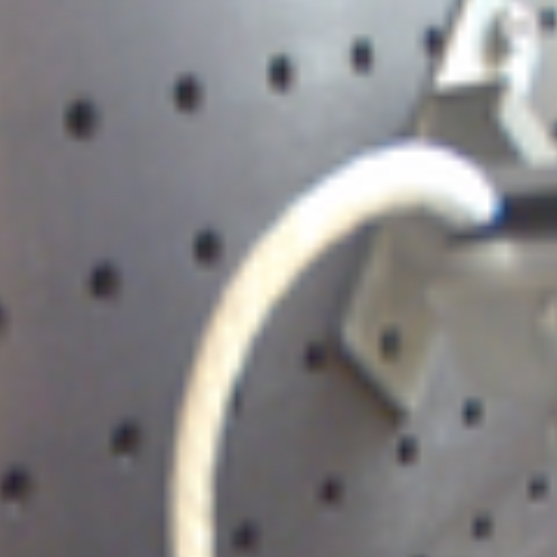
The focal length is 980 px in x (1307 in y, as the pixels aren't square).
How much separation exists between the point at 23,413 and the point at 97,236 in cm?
3.0

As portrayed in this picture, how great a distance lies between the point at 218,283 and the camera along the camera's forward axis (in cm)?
20.4

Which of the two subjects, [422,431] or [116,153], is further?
[422,431]

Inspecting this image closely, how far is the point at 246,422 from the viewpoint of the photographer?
210 millimetres

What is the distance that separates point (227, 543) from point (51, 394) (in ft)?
0.159

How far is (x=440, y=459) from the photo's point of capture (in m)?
0.246

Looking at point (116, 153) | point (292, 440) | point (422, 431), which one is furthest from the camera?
point (422, 431)

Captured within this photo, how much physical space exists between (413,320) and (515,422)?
4.9 cm

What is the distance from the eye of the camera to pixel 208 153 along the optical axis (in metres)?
0.203

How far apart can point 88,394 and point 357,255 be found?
2.81 inches

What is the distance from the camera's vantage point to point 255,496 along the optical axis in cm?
21.2

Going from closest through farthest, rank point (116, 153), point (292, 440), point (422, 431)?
1. point (116, 153)
2. point (292, 440)
3. point (422, 431)

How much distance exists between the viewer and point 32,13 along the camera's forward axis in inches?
7.03

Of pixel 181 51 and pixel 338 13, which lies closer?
pixel 181 51

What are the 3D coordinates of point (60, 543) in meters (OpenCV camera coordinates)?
(-0.042, 0.039, 0.184)

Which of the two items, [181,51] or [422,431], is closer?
[181,51]

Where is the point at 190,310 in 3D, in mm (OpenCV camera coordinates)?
(-18, 5, 201)

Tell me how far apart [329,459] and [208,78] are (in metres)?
0.071

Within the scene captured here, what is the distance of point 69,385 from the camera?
0.185 metres

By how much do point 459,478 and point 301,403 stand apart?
5.6 centimetres

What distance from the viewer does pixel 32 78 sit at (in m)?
0.179

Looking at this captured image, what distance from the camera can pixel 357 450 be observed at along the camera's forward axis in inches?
9.02

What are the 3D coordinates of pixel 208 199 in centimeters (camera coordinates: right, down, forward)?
(-1.4, -1.2, 20.3)
